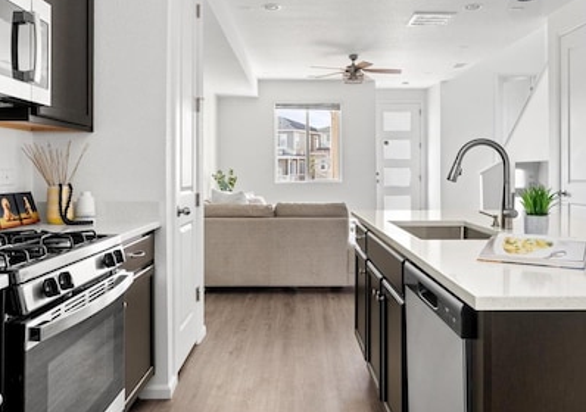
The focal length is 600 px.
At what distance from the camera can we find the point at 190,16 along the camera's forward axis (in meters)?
3.46

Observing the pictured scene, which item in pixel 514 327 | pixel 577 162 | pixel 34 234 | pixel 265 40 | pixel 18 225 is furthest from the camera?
pixel 265 40

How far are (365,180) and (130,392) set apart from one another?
735 cm

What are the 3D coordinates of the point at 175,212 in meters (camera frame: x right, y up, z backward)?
(-0.59, -0.03, -3.02)

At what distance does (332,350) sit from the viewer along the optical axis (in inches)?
144

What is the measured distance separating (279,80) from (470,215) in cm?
680

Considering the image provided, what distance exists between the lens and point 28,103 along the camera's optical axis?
228 centimetres

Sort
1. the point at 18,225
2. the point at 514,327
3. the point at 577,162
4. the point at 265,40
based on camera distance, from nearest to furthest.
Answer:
the point at 514,327 → the point at 18,225 → the point at 577,162 → the point at 265,40

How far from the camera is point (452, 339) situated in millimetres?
1308

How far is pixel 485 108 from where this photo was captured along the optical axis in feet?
29.9

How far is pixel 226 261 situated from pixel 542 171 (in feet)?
12.3

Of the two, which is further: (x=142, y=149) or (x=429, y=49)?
(x=429, y=49)

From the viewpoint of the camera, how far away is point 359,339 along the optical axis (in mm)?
3214

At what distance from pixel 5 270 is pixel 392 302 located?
126 cm

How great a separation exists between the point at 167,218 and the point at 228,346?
1.20 meters

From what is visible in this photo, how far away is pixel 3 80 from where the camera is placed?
202 cm

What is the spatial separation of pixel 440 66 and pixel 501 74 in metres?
1.52

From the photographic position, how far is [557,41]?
5.32 m

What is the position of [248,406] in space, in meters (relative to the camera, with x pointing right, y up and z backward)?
(-0.21, -0.92, -2.77)

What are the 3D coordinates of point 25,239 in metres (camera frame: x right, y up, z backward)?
(-0.90, -0.11, -2.02)

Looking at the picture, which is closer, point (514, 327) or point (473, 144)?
point (514, 327)

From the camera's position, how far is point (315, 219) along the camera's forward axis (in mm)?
5393

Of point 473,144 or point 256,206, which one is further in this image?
point 256,206
